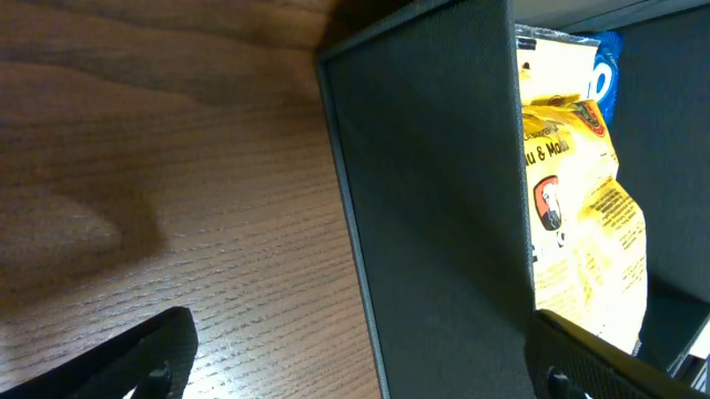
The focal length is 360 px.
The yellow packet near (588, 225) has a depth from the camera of 136 mm.
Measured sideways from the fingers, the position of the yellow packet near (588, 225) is 89 mm to the right.
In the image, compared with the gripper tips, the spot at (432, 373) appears lower.
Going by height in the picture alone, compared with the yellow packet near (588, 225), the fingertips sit lower.
